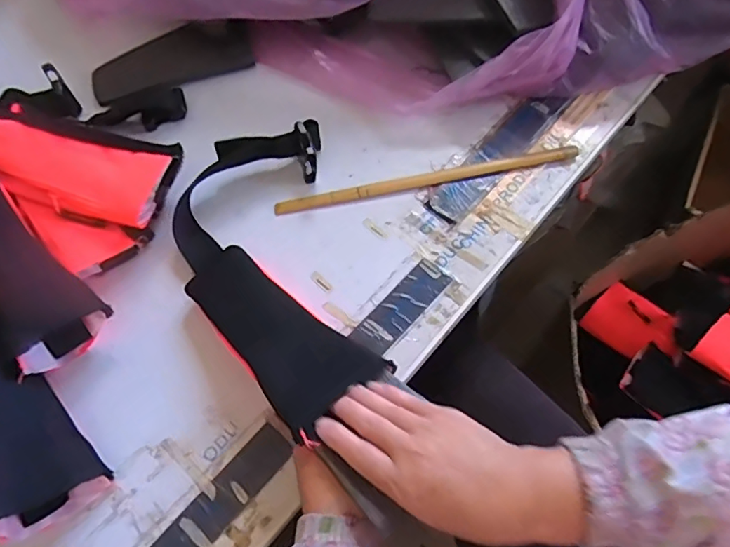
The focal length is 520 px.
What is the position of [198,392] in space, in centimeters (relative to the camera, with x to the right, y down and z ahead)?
(-15.9, 11.4, 50.6)

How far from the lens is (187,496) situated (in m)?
0.46

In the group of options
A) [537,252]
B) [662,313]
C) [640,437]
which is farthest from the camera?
[537,252]

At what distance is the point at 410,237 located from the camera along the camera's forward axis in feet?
1.80

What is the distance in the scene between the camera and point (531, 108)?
601 mm

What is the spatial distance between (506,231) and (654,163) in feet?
2.49

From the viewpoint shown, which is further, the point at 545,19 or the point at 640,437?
the point at 545,19

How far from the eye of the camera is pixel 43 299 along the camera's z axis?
50.6 centimetres

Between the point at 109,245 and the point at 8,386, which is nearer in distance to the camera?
the point at 8,386

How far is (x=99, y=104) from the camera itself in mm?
675

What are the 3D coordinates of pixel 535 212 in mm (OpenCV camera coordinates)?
(182, -66, 547)

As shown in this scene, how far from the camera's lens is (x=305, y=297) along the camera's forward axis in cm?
53.4

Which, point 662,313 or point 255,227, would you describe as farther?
point 662,313

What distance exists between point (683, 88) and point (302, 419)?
1.20 meters

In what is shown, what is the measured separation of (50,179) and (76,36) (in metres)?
0.29

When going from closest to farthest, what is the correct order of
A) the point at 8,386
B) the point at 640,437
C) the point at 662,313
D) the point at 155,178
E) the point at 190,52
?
the point at 640,437
the point at 8,386
the point at 155,178
the point at 190,52
the point at 662,313

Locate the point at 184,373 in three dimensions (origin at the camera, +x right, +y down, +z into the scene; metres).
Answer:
(-0.177, 0.098, 0.518)

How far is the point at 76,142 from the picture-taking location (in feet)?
1.84

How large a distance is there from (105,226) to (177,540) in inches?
12.40

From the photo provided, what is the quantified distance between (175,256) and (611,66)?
20.64 inches

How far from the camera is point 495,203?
0.55 meters

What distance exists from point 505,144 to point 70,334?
491mm

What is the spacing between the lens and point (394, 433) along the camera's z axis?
1.210 feet
